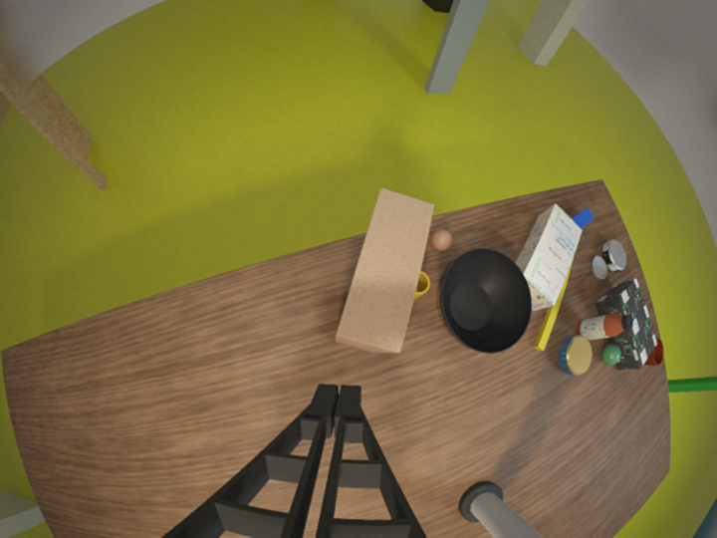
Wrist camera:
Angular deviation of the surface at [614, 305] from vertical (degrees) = 0
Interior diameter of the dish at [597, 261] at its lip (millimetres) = 54
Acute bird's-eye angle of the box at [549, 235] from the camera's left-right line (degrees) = 51
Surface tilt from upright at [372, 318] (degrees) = 90
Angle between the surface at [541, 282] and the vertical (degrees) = 89
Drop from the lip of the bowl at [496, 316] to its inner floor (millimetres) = 71
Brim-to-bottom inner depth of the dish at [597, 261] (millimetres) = 8
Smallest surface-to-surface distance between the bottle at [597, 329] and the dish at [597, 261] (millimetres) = 124
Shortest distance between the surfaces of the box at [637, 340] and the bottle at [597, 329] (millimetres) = 55
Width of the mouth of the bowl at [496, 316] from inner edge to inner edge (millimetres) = 172
